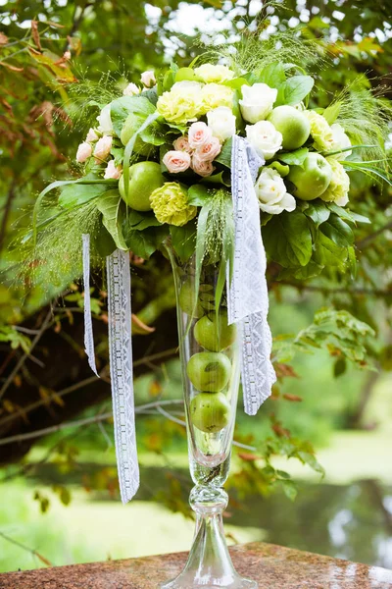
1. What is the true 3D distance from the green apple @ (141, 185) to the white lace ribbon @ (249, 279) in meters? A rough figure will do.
Roughly 0.2 m in a straight line.
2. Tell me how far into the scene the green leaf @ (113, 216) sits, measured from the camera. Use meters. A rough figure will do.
Maybe 1.8 m.
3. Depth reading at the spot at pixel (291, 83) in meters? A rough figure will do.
The camera is 1.8 m from the spot at pixel (291, 83).
